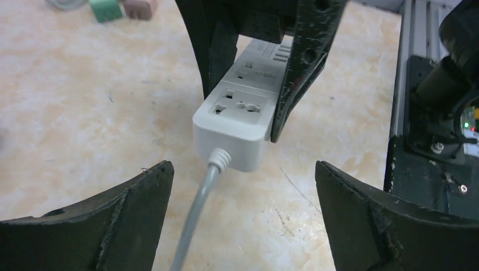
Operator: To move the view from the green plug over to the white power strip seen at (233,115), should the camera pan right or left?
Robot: right
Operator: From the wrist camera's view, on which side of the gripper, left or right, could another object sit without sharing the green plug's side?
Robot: right
